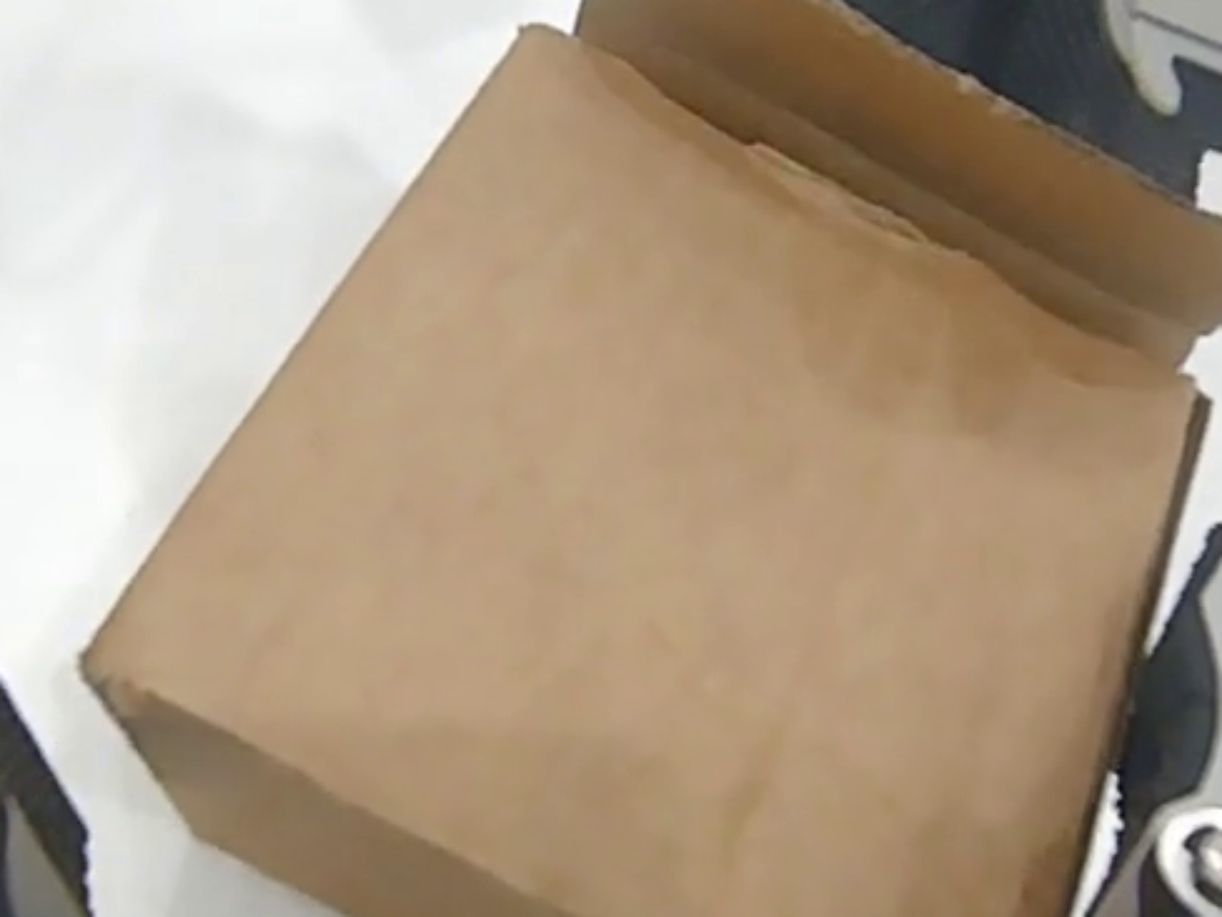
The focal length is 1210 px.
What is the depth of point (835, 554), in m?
0.106
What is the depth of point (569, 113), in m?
0.120
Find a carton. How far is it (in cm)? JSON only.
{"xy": [689, 650], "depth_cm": 9.9}
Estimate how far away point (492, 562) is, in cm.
9.9
